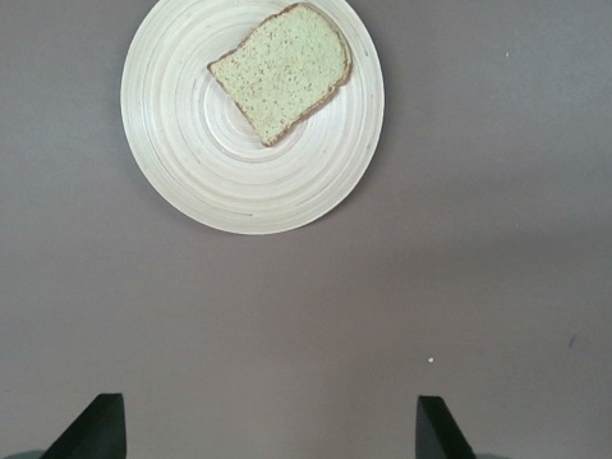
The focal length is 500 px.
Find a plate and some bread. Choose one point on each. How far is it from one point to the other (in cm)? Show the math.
Plate: at (193, 143), depth ≈ 59.6 cm
Bread: at (290, 65), depth ≈ 55.6 cm
Difference in the image plane ≈ 14.2 cm
Depth difference = 59.6 − 55.6 = 4.0 cm
Distance = √(difference in the image plane² + depth difference²) = √(14.2² + 4.0²) = 14.8 cm
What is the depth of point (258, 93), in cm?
56.9
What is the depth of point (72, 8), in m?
0.58
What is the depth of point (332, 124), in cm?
58.1
